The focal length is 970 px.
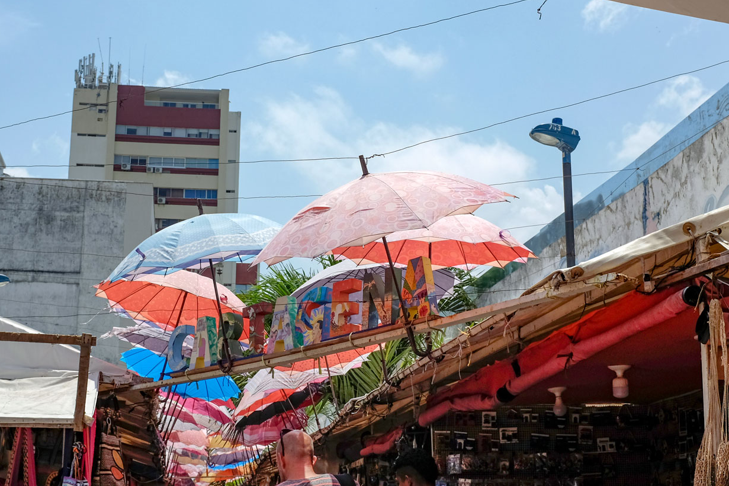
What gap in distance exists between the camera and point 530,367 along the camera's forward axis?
21.6ft

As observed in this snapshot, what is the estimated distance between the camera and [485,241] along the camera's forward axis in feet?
25.7

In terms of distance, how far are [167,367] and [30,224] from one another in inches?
868

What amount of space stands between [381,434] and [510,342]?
5087mm

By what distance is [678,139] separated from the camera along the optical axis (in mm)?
13235

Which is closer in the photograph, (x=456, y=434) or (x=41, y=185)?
(x=456, y=434)

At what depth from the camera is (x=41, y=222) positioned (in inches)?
1121

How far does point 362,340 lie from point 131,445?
18.5ft

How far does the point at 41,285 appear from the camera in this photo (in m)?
28.0

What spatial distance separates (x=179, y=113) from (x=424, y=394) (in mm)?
51260

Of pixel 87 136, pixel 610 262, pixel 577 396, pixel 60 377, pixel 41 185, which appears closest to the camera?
pixel 610 262

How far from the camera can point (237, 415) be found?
42.7 ft

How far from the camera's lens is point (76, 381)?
6.54m

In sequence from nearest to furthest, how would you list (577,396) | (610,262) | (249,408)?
(610,262)
(577,396)
(249,408)

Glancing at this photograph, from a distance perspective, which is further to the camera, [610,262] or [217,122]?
[217,122]

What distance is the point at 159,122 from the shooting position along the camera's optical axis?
5668cm

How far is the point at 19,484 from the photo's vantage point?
20.8ft

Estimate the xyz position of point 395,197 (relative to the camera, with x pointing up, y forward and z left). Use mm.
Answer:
(303, 6525, -204)

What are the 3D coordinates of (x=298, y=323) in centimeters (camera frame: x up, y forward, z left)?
(-59, 715, 49)

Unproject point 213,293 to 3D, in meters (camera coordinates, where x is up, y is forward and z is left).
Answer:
(-0.51, 9.82, 1.54)

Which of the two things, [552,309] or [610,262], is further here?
[552,309]

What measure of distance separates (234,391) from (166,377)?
589 centimetres

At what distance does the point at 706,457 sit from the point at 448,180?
3.29 meters
